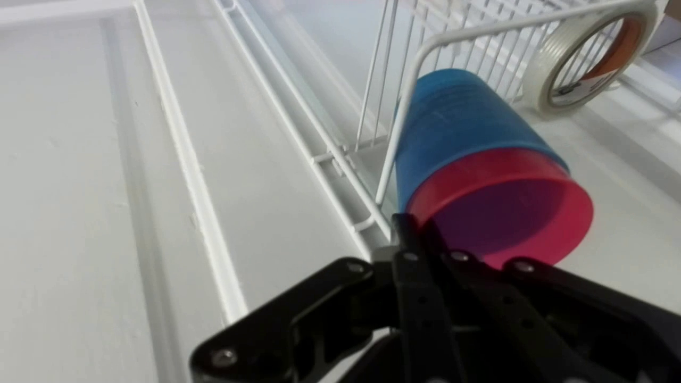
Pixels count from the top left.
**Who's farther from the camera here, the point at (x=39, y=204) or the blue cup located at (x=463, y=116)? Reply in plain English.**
When the point at (x=39, y=204) and the blue cup located at (x=463, y=116) are compared by camera distance, the farther is the point at (x=39, y=204).

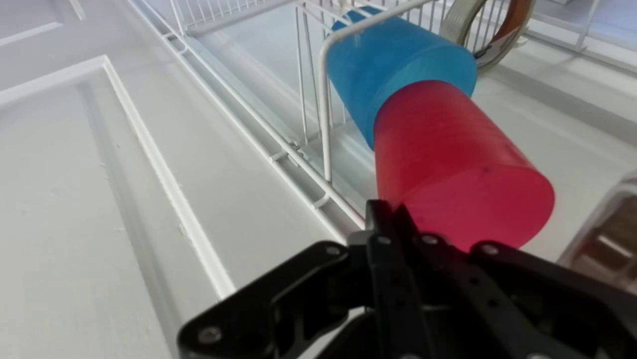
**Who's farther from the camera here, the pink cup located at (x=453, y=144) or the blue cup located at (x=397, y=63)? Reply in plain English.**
When the pink cup located at (x=453, y=144) and the blue cup located at (x=397, y=63) are compared by camera distance, the farther is the blue cup.

